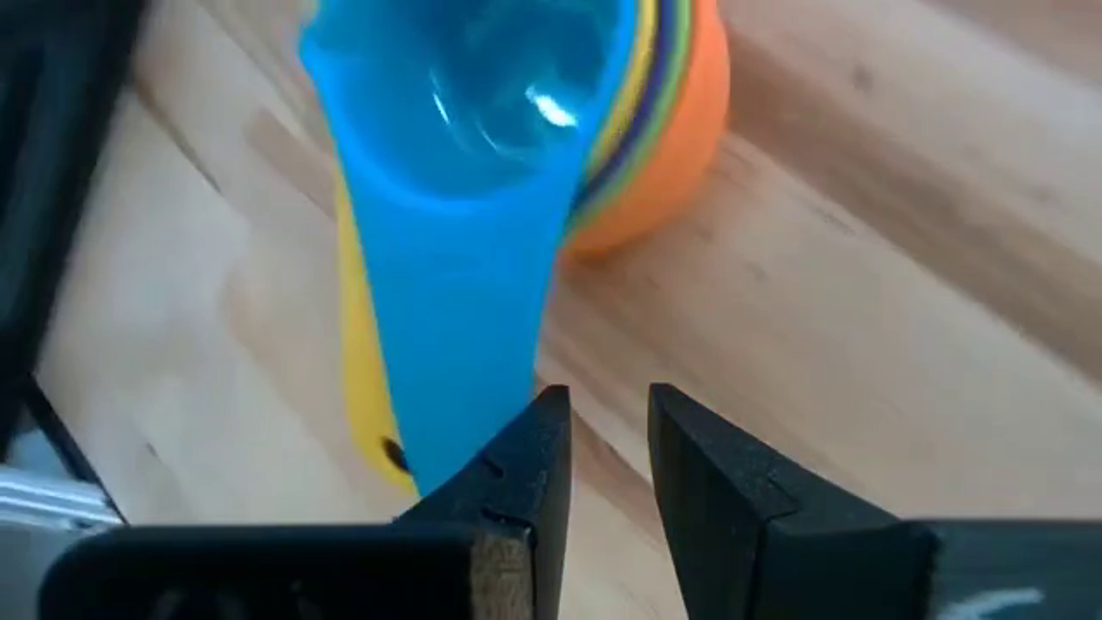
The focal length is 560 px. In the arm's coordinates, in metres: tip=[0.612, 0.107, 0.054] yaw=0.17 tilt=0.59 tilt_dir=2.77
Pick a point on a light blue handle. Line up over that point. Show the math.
Light blue handle: at (457, 347)
Going straight down, the gripper lands at: (688, 369)
Offset right in the image: about -0.026 m
Offset up in the image: about 0.012 m
Image right, in the arm's axes = (cos(yaw), sin(yaw)) = (cos(0.17), sin(0.17)) = (0.986, 0.169)
Image up, in the arm's axes = (-sin(yaw), cos(yaw)) = (-0.169, 0.986)
Move = offset right * image right + offset up * image up = -0.026 * (0.986, 0.169) + 0.012 * (-0.169, 0.986) = (-0.028, 0.007) m
New position = tip + move = (0.612, 0.107) + (-0.028, 0.007) = (0.584, 0.114) m
Distance to move = sqrt((-0.028)^2 + 0.007^2) = 0.029 m
Lined up already (within 0.02 m)? 0.029 >= 0.02, so no
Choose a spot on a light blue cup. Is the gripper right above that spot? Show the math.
Light blue cup: at (501, 86)
Going straight down, the gripper lands at: (688, 369)
Offset right in the image: about -0.036 m
Offset up in the image: about 0.071 m
Image right, in the arm's axes = (cos(yaw), sin(yaw)) = (cos(0.17), sin(0.17)) = (0.986, 0.169)
Image up, in the arm's axes = (-sin(yaw), cos(yaw)) = (-0.169, 0.986)
Move = offset right * image right + offset up * image up = -0.036 * (0.986, 0.169) + 0.071 * (-0.169, 0.986) = (-0.047, 0.064) m
New position = tip + move = (0.612, 0.107) + (-0.047, 0.064) = (0.565, 0.171) m
Distance to move = sqrt((-0.047)^2 + 0.064^2) = 0.079 m
Lined up (within 0.02 m)? 0.079 >= 0.02, so no
